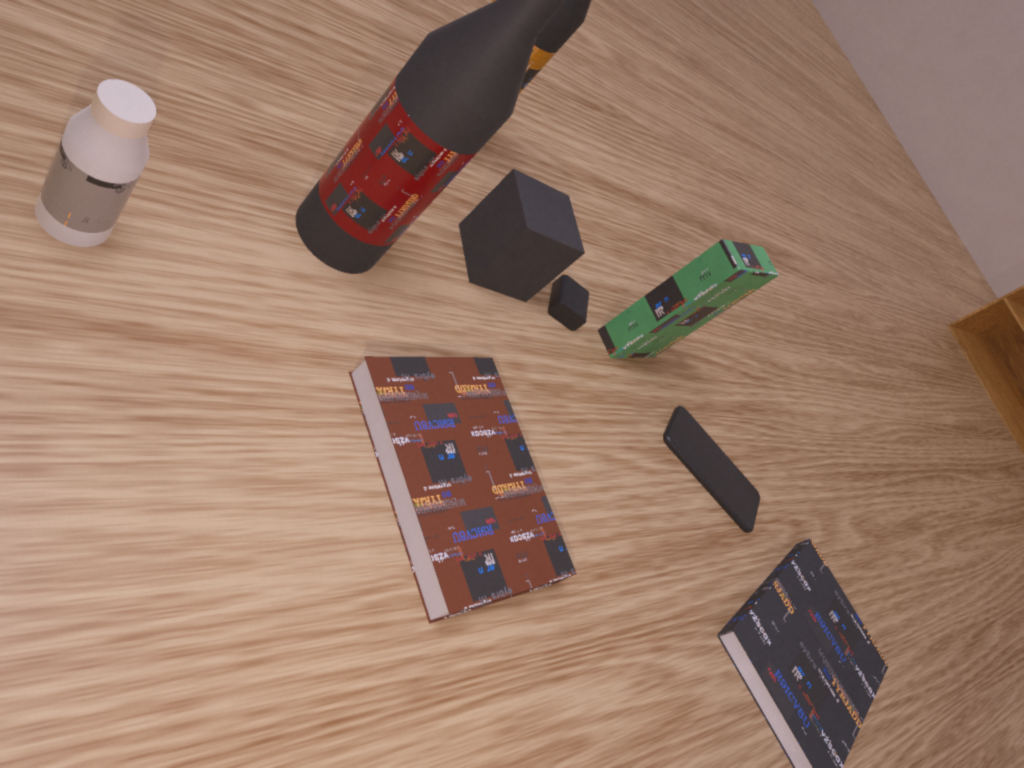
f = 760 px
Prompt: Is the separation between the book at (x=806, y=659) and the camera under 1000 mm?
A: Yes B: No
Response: A

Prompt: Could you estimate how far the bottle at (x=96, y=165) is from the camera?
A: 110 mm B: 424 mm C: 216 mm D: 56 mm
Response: B

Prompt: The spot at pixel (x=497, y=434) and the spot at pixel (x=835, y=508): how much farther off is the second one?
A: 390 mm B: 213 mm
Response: A

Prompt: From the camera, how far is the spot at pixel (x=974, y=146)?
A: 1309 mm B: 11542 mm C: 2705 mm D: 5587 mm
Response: C

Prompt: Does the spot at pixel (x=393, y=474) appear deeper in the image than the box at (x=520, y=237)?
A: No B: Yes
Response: A

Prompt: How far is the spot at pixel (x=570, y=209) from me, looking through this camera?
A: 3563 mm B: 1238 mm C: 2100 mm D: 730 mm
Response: D

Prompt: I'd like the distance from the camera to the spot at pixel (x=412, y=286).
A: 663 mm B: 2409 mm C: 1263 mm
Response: A

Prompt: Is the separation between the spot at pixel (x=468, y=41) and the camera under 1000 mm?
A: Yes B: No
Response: A

